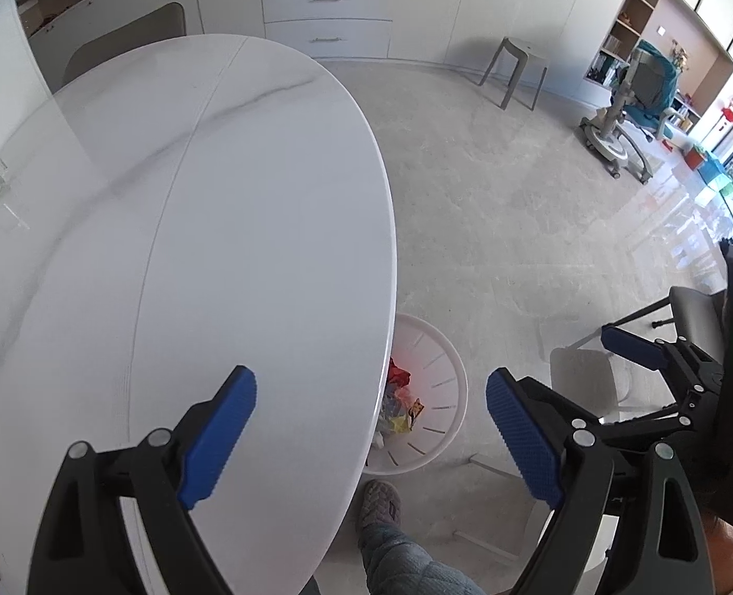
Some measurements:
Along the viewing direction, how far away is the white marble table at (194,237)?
~27.1 cm
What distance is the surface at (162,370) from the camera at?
~22.3 cm
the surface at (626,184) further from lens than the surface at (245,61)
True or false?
True
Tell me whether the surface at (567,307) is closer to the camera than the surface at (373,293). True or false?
False
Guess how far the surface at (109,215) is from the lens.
~27.5 cm
